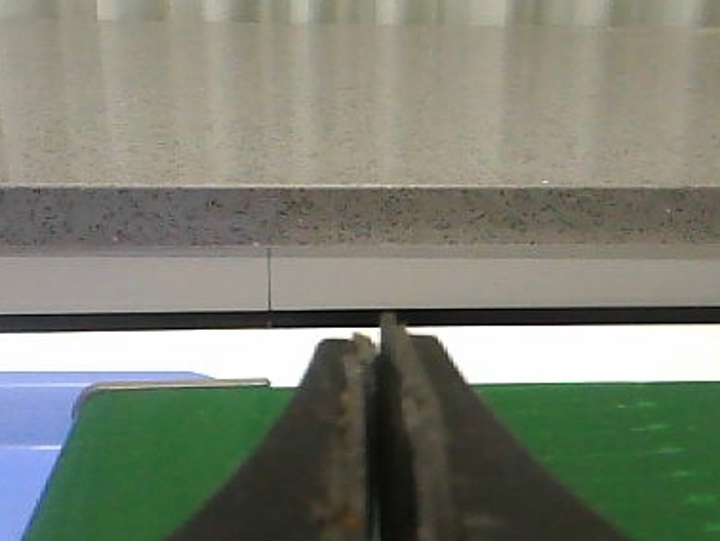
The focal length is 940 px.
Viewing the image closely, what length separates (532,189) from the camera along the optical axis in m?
0.560

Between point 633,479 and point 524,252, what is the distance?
0.248 m

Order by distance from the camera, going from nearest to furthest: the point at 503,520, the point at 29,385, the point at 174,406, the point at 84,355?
the point at 503,520, the point at 174,406, the point at 29,385, the point at 84,355

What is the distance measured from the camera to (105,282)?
1.908 feet

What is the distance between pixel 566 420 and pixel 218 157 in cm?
31.0

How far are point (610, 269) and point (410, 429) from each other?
1.719 feet

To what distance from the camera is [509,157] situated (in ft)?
2.013

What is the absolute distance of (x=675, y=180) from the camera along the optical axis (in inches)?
22.79

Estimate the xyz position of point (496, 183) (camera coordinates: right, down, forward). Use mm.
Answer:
(83, -52, 565)

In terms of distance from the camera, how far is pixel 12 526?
42.3cm

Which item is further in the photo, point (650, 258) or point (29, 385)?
point (650, 258)

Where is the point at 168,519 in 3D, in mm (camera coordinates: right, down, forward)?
(-64, 83, 327)

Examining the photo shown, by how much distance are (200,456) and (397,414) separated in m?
0.272

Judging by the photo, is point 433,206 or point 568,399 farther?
point 433,206

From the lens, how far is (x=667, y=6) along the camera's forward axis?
1045 millimetres

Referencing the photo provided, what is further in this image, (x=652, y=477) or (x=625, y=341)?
(x=625, y=341)

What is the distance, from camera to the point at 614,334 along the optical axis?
59.1cm

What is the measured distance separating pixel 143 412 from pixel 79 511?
58 mm

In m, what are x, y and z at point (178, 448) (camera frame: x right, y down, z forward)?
(-0.068, 0.066, 0.363)

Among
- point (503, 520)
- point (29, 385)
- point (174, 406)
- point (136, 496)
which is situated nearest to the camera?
point (503, 520)

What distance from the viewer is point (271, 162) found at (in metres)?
0.597

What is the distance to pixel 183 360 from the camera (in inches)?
21.90

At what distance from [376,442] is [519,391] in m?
0.308
